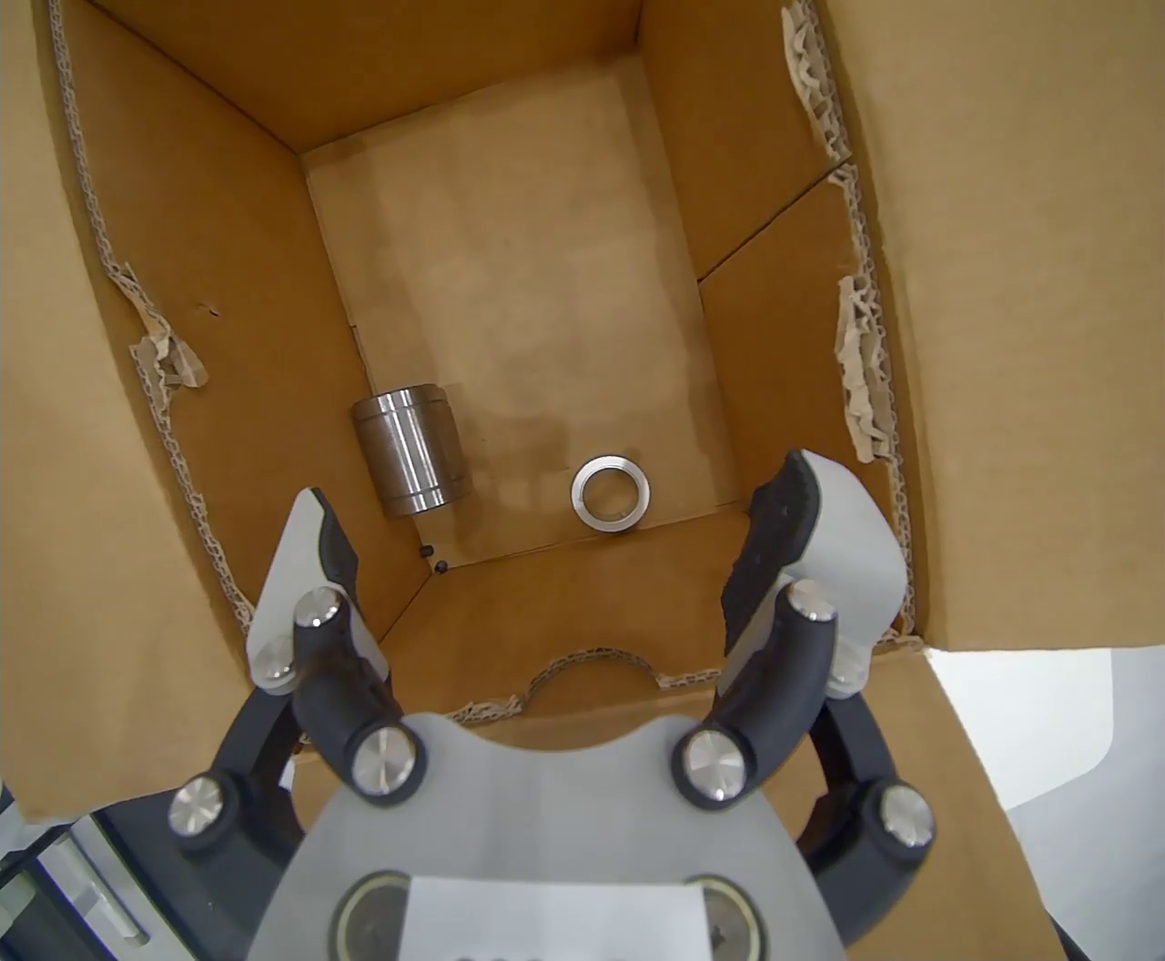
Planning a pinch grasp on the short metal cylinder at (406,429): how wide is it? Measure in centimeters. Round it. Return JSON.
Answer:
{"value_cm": 5}
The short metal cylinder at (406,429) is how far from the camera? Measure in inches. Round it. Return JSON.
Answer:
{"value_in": 10}
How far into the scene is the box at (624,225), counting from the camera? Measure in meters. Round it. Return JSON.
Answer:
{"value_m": 0.26}
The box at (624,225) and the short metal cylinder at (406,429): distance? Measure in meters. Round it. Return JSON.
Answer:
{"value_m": 0.18}
